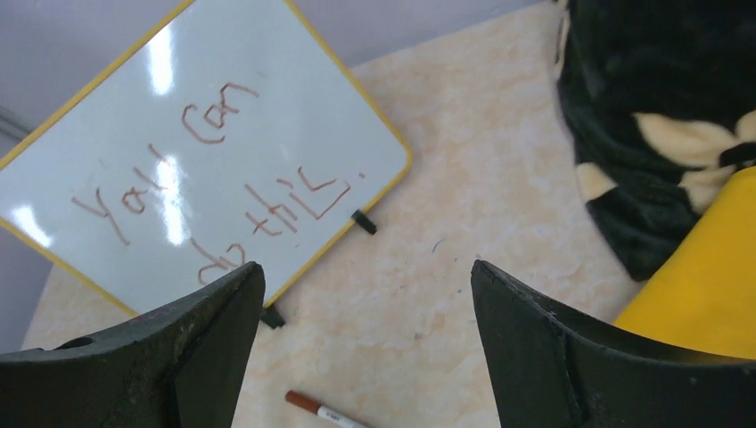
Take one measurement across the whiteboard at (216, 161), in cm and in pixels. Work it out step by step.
Real span ≈ 34.4 cm
Endpoints: (82, 278), (335, 59)
Span in pixels = √((335 − 82)² + (278 − 59)²) = 335 px
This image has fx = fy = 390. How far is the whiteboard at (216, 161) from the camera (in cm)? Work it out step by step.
Distance = focal length × real span / span in pixels = 390 × 34.4 / 335 = 40.0 cm
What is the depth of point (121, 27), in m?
0.563
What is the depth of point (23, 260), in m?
0.675
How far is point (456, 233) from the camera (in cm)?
43.2
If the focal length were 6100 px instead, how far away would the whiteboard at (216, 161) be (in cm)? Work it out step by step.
Distance = focal length × real span / span in pixels = 6100 × 34.4 / 335 = 626.4 cm
